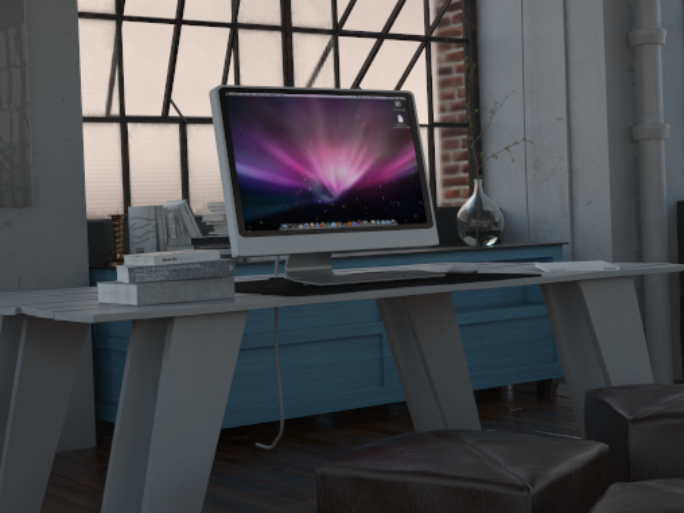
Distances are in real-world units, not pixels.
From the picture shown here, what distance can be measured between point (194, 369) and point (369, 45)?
12.2 feet

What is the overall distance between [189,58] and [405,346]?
1.90m

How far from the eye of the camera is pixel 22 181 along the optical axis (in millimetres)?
4509

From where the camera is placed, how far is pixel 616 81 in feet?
19.5

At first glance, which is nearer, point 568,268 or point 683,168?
point 568,268

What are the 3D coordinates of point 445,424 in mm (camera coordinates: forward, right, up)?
(4277, 357, -591)

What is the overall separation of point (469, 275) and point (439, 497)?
131 cm

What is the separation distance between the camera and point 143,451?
2.78 metres

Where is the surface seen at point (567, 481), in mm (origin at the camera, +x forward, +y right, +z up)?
(2270, 412, -414)

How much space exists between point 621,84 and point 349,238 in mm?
2979

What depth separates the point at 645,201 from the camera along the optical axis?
596 cm

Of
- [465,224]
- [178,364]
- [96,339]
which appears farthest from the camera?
[465,224]

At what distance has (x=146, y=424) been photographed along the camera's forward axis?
2789mm

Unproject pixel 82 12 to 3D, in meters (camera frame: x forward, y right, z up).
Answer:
(5.03, -1.11, 1.05)

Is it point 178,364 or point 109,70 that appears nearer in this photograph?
point 178,364

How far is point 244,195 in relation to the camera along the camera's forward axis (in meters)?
3.22

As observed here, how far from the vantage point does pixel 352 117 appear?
351 centimetres

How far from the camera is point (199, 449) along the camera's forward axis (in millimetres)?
2698

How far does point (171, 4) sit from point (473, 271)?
249 centimetres

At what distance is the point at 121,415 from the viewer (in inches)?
108

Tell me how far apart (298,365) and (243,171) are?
1756 mm

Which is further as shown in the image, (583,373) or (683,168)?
(683,168)

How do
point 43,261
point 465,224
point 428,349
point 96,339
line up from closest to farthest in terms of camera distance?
point 428,349
point 43,261
point 96,339
point 465,224
